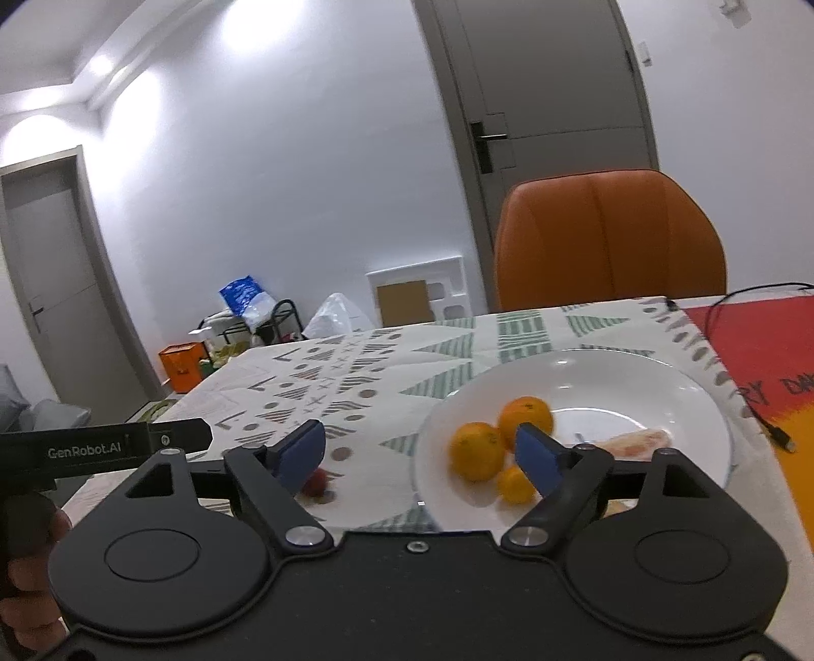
[request] Which side of the image would the fruit located at <476, 446> move toward on its way to the white plate located at <600, 395>, the left or the right?
A. right B. left
[reply] A
[request] With the gripper camera view in mind, would the fruit located at <476, 446> be wider than 0.08 m?
A. Yes B. No
[reply] B
